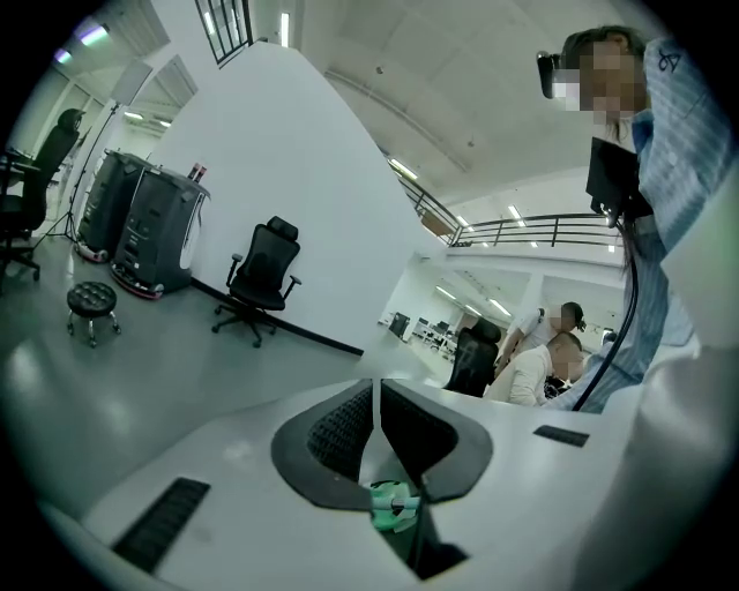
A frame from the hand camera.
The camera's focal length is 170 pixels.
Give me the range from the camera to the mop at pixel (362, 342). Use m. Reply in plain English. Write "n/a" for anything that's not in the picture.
n/a

The office chair at pixel (263, 278) — depth (m)? Reply in plain English. Write "n/a" for anything that's not in the picture.
The range from the camera to the office chair at pixel (263, 278) is 1.59 m.

